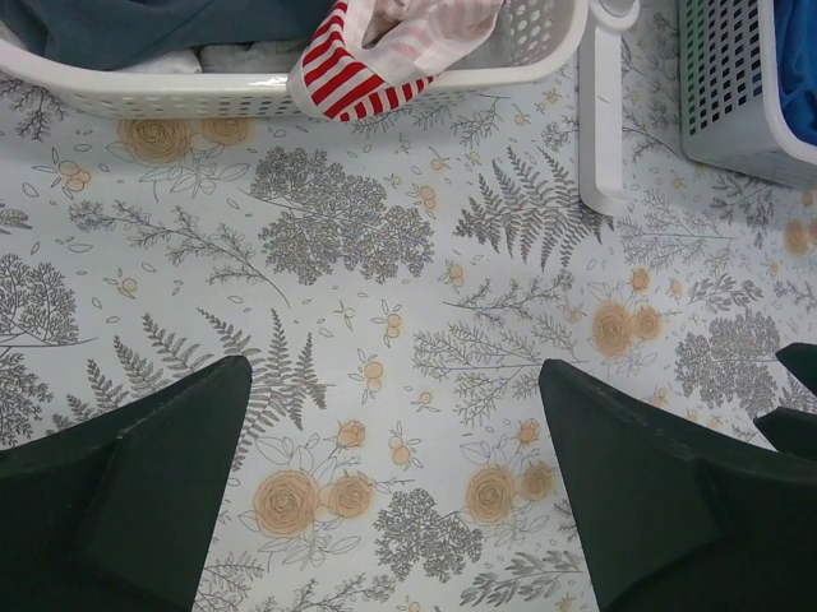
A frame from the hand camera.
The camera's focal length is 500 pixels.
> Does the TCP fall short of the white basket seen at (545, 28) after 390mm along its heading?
No
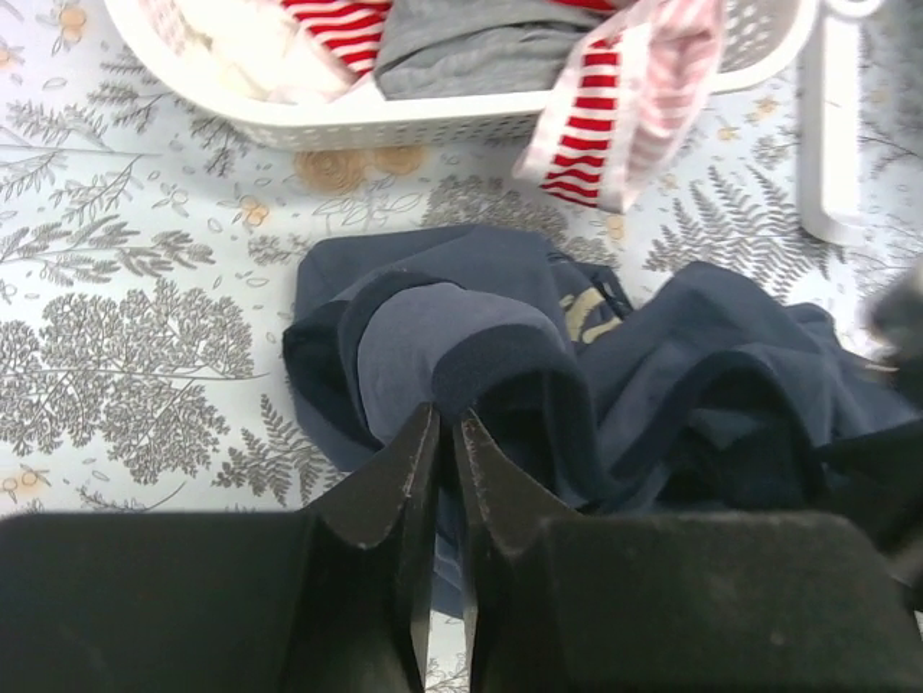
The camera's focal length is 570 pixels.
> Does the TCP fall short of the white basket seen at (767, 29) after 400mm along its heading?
No
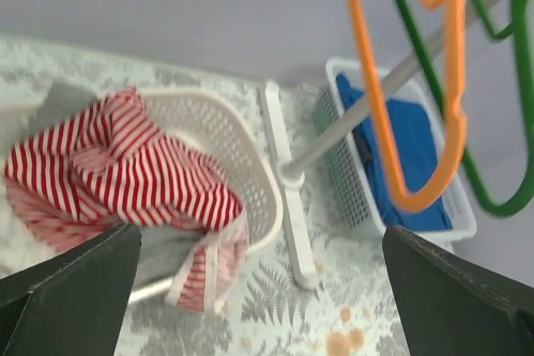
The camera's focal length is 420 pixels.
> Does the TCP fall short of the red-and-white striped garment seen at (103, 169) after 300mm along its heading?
No
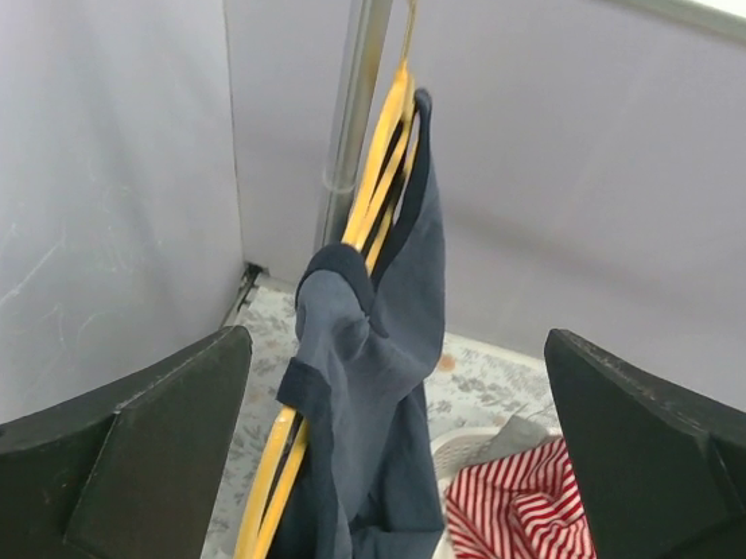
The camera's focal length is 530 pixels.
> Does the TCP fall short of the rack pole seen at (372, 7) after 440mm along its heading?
No
